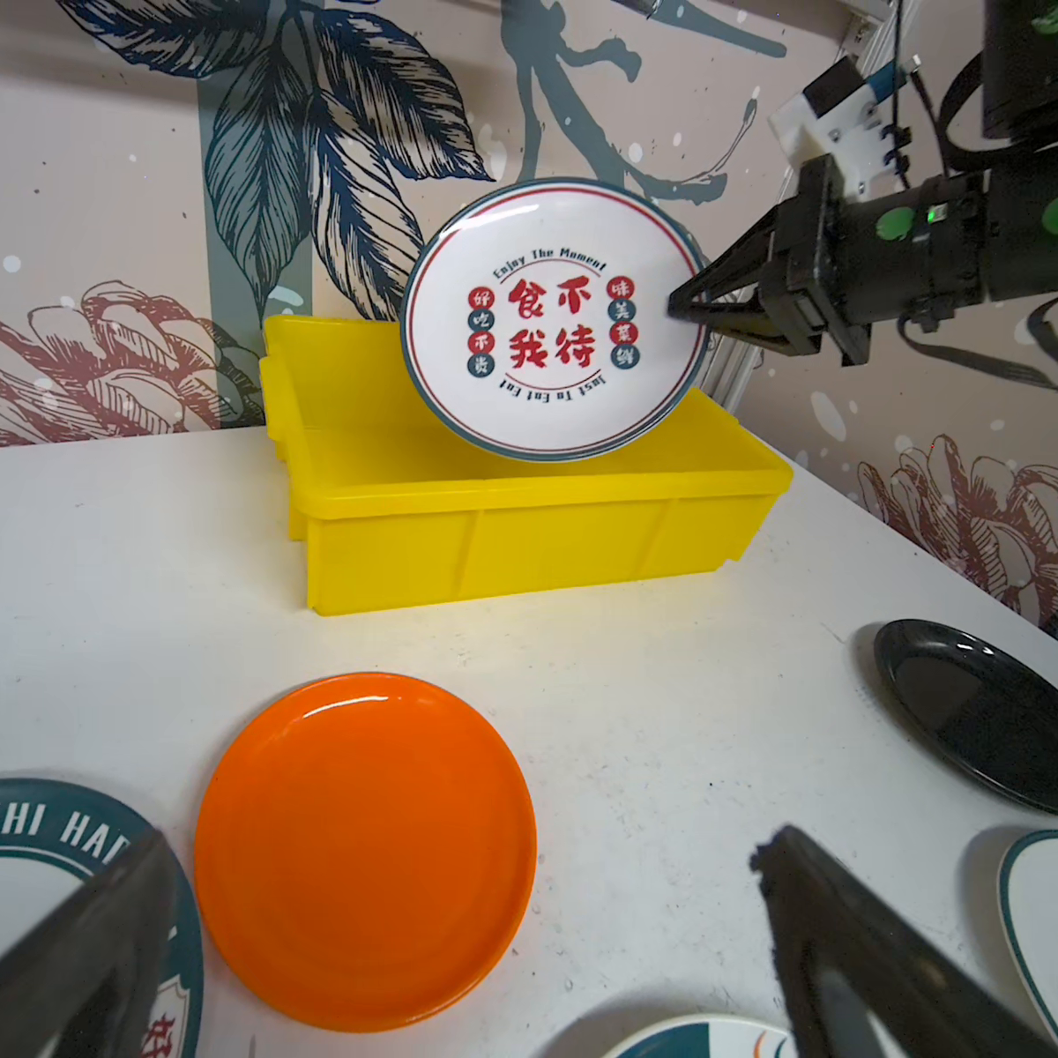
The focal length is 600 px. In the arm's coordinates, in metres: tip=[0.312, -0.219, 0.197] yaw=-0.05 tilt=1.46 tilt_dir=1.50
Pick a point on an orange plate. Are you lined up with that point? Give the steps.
Orange plate: at (366, 851)
Where the gripper would land if lowered vertically: below the image
Error right in the image: about -0.012 m
Error up in the image: about 0.097 m
Image right, in the arm's axes = (cos(yaw), sin(yaw)) = (cos(-0.05), sin(-0.05)) = (0.999, -0.050)
Image up, in the arm's axes = (-sin(yaw), cos(yaw)) = (0.050, 0.999)
Move = error right * image right + error up * image up = -0.012 * (0.999, -0.050) + 0.097 * (0.050, 0.999) = (-0.007, 0.098) m
Goal = tip + move = (0.312, -0.219) + (-0.007, 0.098) = (0.305, -0.121) m
Distance to move = sqrt((-0.007)^2 + 0.098^2) = 0.098 m
Lined up (within 0.02 m)? 0.098 >= 0.02, so no
